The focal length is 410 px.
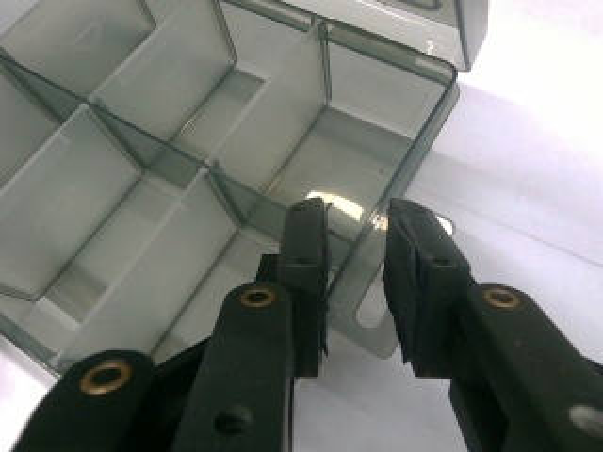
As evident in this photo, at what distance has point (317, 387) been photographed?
12.8 centimetres

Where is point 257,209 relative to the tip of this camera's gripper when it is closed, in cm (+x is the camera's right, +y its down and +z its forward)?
(-2.8, -1.1, 1.3)

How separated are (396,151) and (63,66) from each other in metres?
0.14

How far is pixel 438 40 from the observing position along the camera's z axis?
4.65 inches

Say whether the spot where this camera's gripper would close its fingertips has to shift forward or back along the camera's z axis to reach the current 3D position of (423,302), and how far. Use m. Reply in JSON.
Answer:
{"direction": "back", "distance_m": 0.036}

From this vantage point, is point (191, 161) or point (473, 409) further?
point (191, 161)

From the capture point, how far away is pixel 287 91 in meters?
0.14

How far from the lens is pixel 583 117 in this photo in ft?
0.50

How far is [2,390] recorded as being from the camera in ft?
0.47

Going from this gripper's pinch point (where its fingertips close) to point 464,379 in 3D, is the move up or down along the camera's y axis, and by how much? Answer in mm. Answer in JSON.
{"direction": "down", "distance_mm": 20}

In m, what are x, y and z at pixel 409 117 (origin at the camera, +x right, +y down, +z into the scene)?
(0.044, -0.043, 0.162)

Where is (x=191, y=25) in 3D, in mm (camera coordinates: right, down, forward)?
(-40, -73, 151)

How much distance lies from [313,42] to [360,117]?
39 mm

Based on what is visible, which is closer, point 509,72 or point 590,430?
point 590,430

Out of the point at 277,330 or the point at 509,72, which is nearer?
the point at 277,330

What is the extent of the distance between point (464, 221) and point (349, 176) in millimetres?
45

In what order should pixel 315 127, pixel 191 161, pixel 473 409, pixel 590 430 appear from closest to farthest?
pixel 590 430, pixel 473 409, pixel 191 161, pixel 315 127

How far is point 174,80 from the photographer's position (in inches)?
6.17

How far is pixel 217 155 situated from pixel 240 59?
0.08 meters

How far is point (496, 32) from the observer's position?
6.92 inches

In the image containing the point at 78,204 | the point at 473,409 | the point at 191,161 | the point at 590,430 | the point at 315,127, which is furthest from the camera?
the point at 315,127

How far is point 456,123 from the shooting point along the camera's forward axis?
16.0cm

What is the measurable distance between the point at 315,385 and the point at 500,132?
4.59 inches

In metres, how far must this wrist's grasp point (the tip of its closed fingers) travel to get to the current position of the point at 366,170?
0.05

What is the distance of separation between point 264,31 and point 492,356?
0.14m

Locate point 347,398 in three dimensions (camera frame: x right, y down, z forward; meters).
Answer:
(0.014, 0.053, 0.126)

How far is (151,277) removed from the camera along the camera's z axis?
0.388 ft
